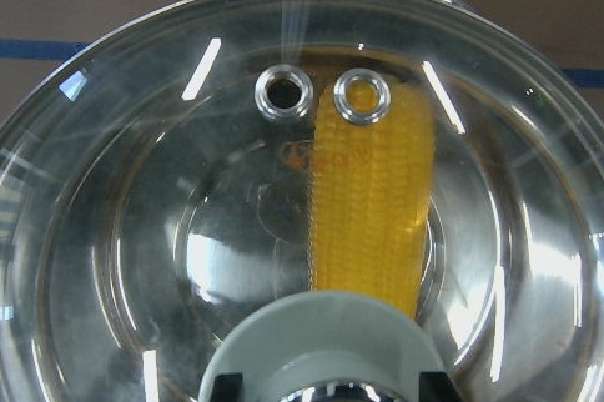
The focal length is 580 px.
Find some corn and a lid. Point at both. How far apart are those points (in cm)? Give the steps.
Corn: pixel (372, 171), depth ~ 22.8 cm
Lid: pixel (252, 129), depth ~ 25.6 cm
Offset in the image plane ~ 5.3 cm
Depth offset = 25.6 - 22.8 = 2.8 cm
Straight-line distance = sqrt(offset in the image plane**2 + depth offset**2) = sqrt(5.3**2 + 2.8**2) = 6.0 cm
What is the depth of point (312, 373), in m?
0.150
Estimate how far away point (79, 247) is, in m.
0.226
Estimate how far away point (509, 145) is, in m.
0.223
